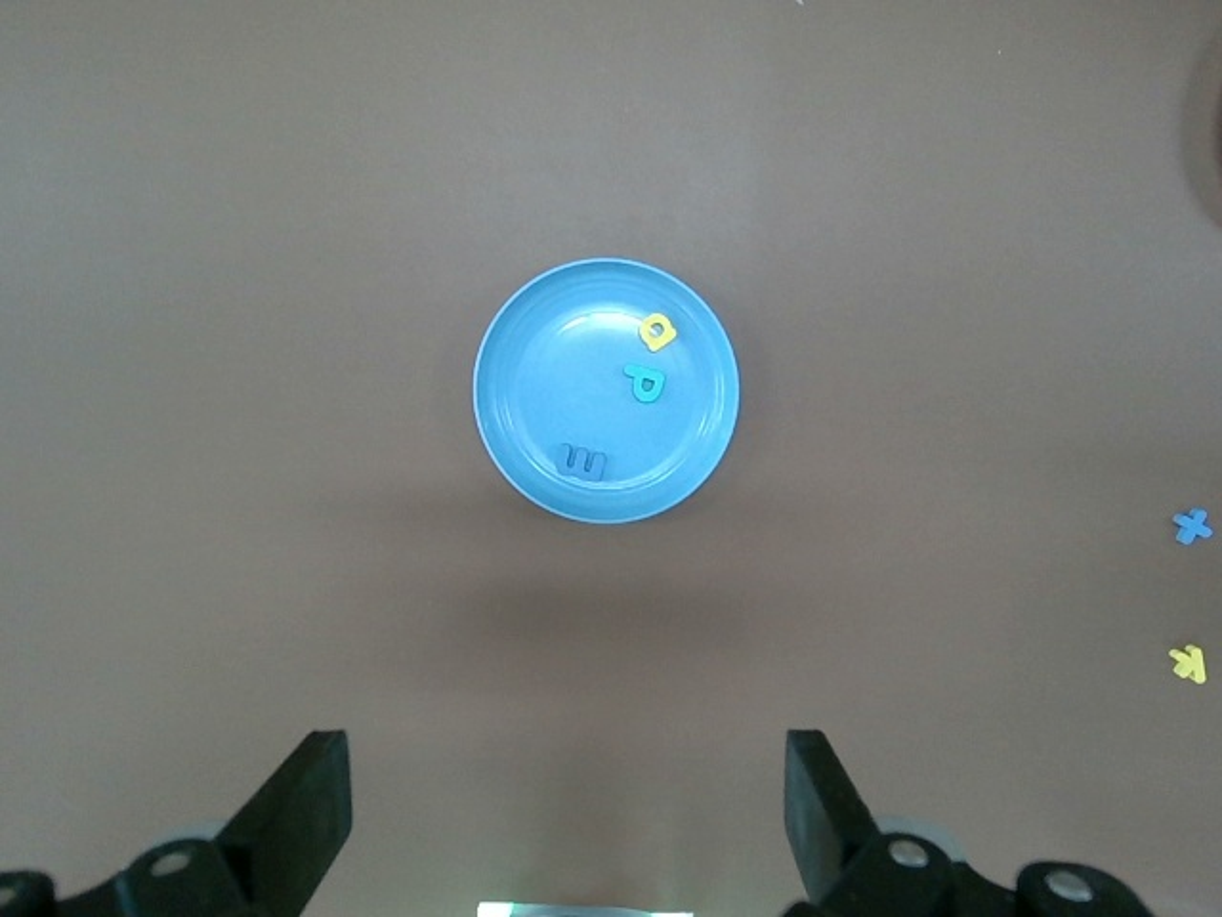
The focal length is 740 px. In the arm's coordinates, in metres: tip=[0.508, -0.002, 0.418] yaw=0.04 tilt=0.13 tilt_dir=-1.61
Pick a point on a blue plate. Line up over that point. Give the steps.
Blue plate: at (535, 383)
Spot straight below the gripper: (609, 428)
Gap right in the picture ≈ -0.056 m
Gap up in the picture ≈ 0.036 m
Picture right, in the arm's axes = (cos(yaw), sin(yaw)) = (cos(0.04), sin(0.04)) = (0.999, 0.040)
Picture up, in the arm's axes = (-sin(yaw), cos(yaw)) = (-0.040, 0.999)
Move = gap right × picture right + gap up × picture up = -0.056 × (0.999, 0.040) + 0.036 × (-0.040, 0.999) = (-0.057, 0.034) m
New position = tip + move = (0.508, -0.002) + (-0.057, 0.034) = (0.451, 0.032) m
Length of the move = √((-0.057)² + 0.034²) = 0.066 m
Lined up to begin with (within 0.02 m)? 0.066 ≥ 0.02, so no
